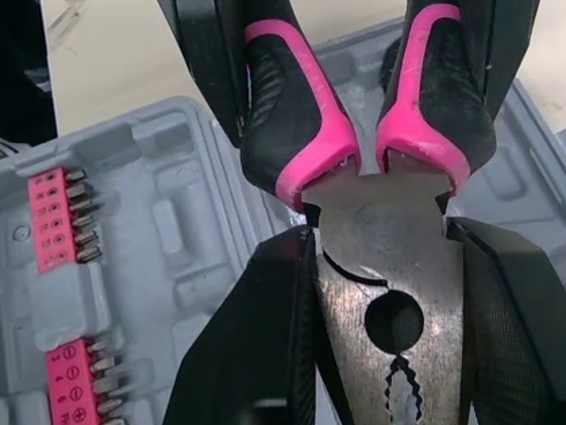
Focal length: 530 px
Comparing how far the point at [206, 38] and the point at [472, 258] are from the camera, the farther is the point at [206, 38].
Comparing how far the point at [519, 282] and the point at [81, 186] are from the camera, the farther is the point at [81, 186].
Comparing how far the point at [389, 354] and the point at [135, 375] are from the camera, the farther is the point at [135, 375].
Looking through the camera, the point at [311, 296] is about 3.0 in away.
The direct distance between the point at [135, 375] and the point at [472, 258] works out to 6.9 in.
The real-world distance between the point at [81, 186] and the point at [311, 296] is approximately 7.5 in.
